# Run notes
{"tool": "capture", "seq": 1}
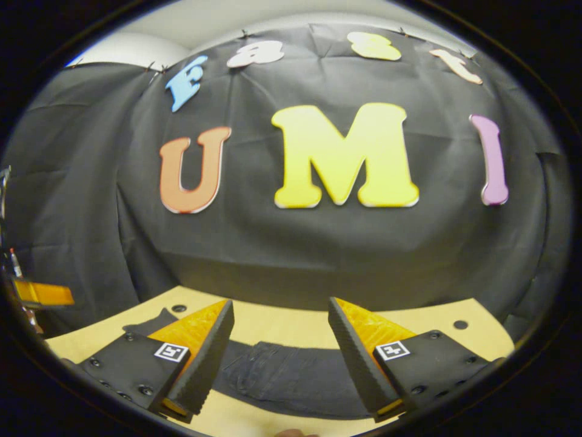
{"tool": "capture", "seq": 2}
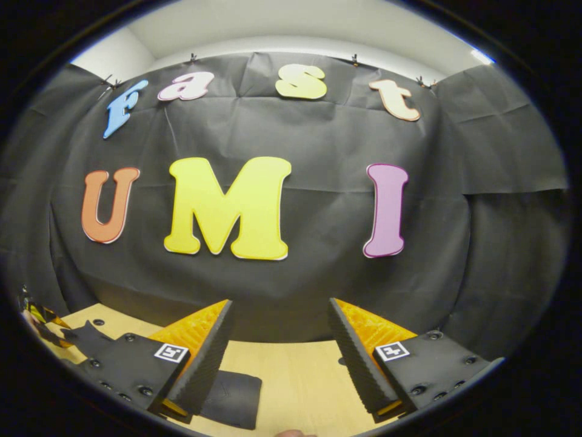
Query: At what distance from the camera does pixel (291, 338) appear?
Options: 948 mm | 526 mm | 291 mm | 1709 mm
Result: 526 mm
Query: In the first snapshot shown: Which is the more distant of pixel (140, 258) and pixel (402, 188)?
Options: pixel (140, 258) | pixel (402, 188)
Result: pixel (140, 258)
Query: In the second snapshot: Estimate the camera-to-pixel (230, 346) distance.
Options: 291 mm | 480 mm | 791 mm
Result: 480 mm
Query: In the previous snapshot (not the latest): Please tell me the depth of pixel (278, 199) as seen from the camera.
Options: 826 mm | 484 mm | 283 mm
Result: 484 mm
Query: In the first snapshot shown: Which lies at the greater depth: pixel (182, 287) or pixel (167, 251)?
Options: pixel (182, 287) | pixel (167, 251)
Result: pixel (182, 287)
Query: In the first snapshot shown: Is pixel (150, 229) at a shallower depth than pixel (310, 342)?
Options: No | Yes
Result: No
